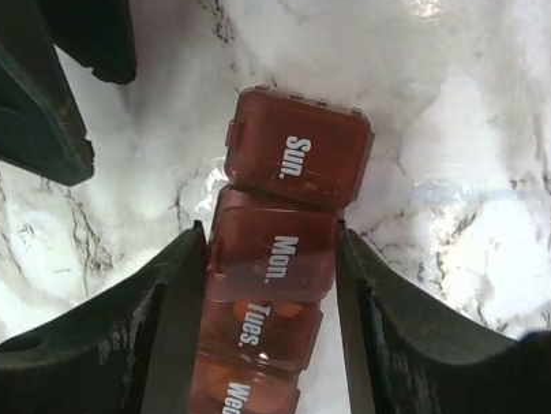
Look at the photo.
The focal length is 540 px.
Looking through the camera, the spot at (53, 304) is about 20.9 centimeters away.
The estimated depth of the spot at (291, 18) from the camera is 16.3 centimeters.
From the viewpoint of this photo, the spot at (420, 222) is 17.4 centimeters away.
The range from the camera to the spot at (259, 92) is 14.5 centimeters.
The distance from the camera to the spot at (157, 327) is 9.5 centimeters.
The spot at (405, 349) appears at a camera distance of 7.0 centimeters.
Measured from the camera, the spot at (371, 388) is 8.7 centimeters away.
